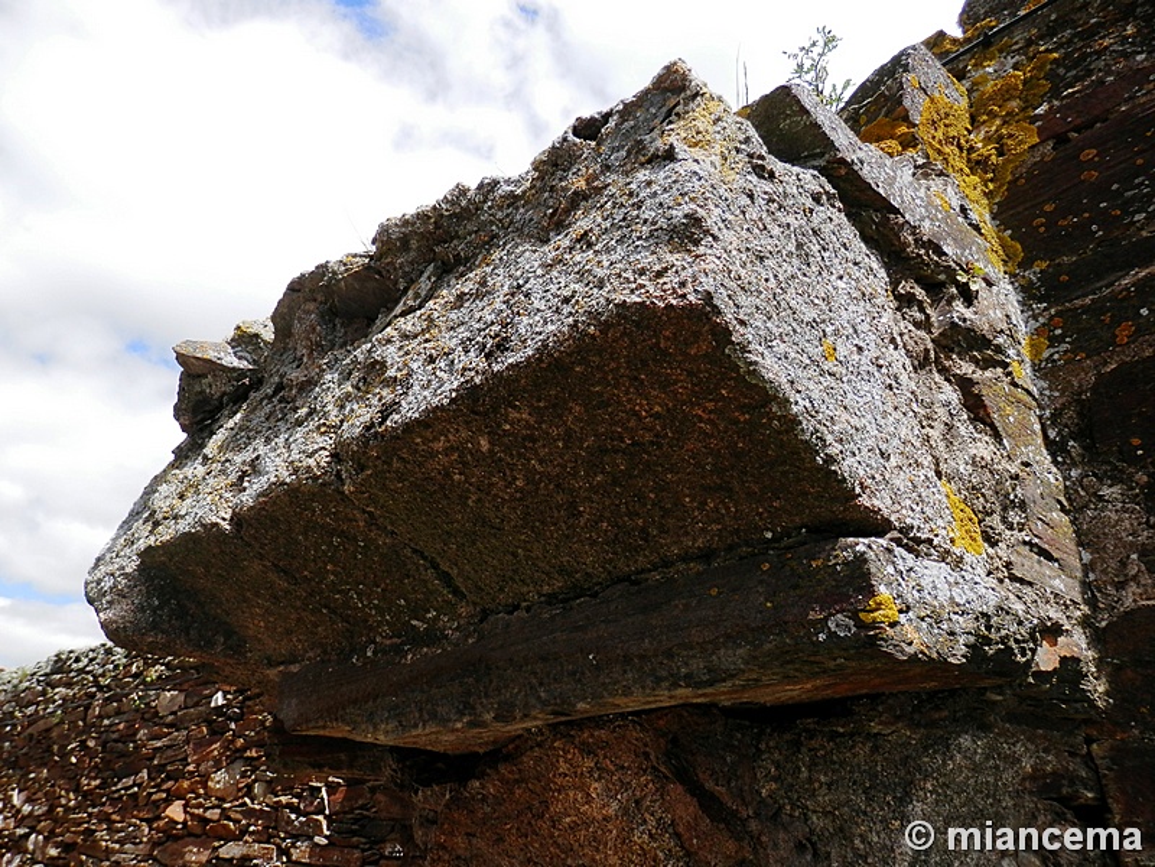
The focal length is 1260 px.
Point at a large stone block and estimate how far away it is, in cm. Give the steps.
Location: (608, 447)
Opposite edges: (117, 533), (1027, 382)
Span in pixels = sqrt((1027 - 117)^2 + (533 - 382)^2) = 922 px
True span ≈ 105.0 cm
Distance from the camera = focal length * true span / span in pixels = 1260 * 105.0 / 922 = 143.5 cm
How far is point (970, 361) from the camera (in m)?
1.633
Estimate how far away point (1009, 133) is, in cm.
184.8
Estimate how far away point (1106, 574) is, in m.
1.499
